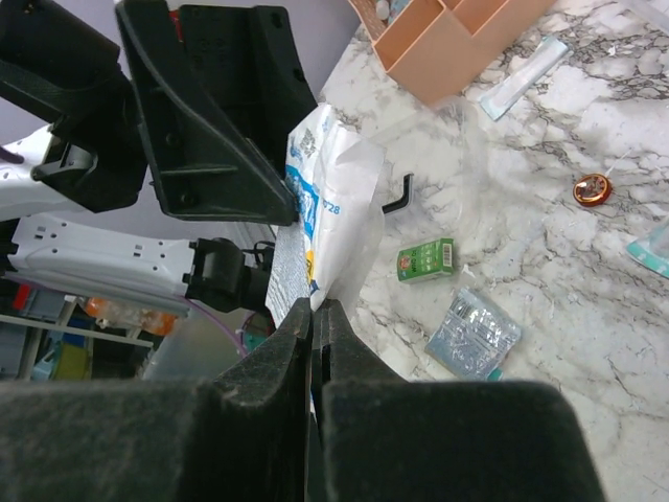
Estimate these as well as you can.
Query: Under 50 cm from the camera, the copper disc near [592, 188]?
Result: yes
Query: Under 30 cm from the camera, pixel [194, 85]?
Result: yes
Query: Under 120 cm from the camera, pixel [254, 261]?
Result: yes
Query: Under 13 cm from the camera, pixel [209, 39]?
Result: no
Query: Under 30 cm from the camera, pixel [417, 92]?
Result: no
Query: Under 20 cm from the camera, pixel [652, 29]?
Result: no
